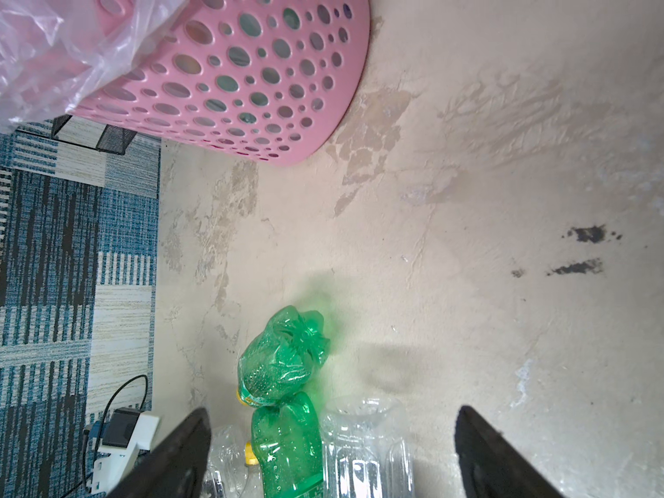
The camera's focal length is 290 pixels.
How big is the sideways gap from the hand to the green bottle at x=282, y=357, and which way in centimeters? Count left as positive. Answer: 3.6
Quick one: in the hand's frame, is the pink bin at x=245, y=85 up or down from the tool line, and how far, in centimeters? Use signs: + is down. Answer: -9.6
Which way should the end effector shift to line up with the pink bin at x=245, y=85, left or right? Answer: left
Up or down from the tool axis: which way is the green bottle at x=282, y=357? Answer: down
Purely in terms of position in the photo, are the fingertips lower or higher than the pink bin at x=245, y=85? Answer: lower
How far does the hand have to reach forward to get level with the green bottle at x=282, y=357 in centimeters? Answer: 11.3
